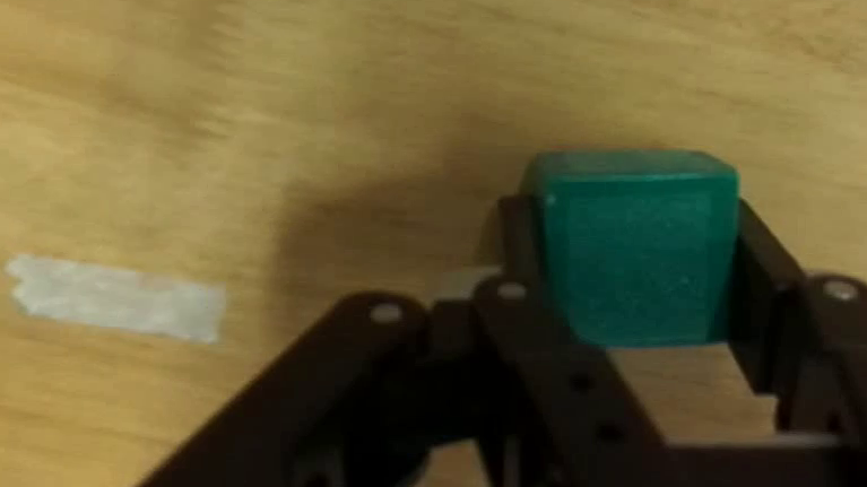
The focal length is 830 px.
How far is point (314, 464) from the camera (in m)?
0.093
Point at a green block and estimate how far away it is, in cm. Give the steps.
Pixel: (640, 259)
Edges: (632, 149), (632, 347)
Span in the image = 347 - 149 = 198 px
Real span ~ 3.7 cm
Distance = focal length * real span / span in the image = 830 * 3.7 / 198 = 15.5 cm
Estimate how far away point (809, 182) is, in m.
0.175
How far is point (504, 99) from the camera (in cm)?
16.6
